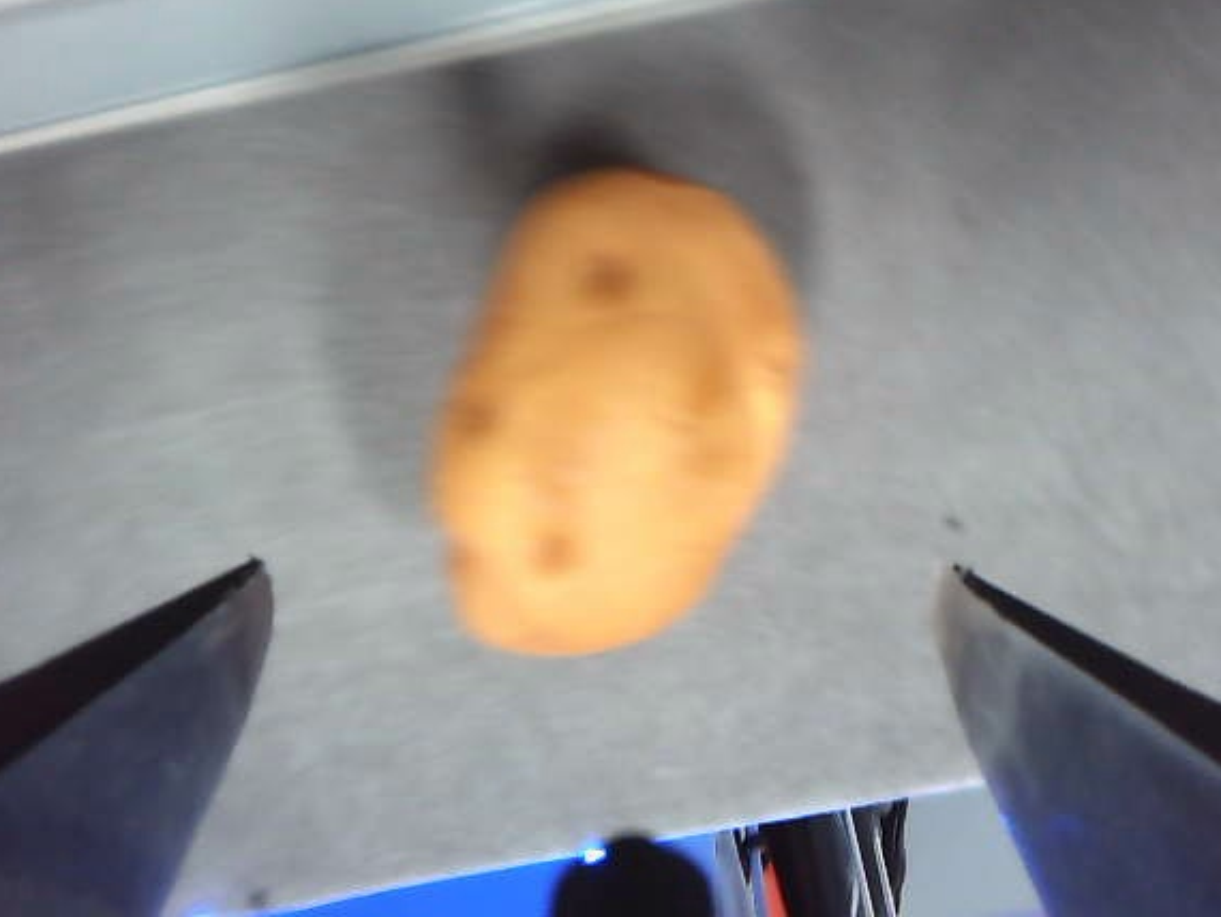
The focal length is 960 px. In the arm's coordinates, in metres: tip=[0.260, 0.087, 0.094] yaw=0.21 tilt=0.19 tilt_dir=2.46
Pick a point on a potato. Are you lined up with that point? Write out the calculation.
Potato: pixel (617, 408)
Spot straight below the gripper: (649, 485)
Gap right in the image: about -0.006 m
Gap up in the image: about 0.016 m
Image right, in the arm's axes = (cos(yaw), sin(yaw)) = (cos(0.21), sin(0.21)) = (0.978, 0.208)
Image up, in the arm's axes = (-sin(yaw), cos(yaw)) = (-0.208, 0.978)
Move = gap right * image right + gap up * image up = -0.006 * (0.978, 0.208) + 0.016 * (-0.208, 0.978) = (-0.009, 0.014) m
New position = tip + move = (0.260, 0.087) + (-0.009, 0.014) = (0.251, 0.101) m
Distance to move = sqrt((-0.009)^2 + 0.014^2) = 0.017 m
Lined up (within 0.02 m)? 0.017 < 0.02, so yes
